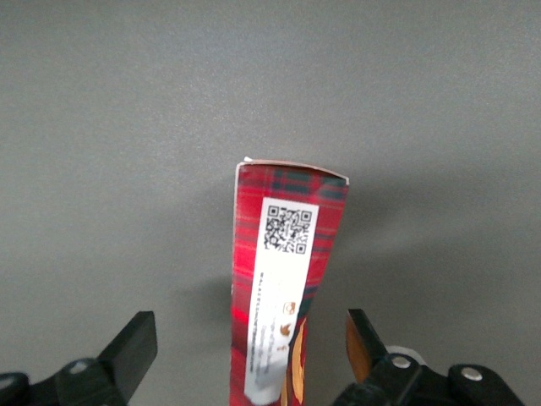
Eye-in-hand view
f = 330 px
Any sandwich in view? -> No.
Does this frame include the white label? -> Yes.
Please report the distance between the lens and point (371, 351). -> 113 mm.
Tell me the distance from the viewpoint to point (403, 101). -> 203 mm.
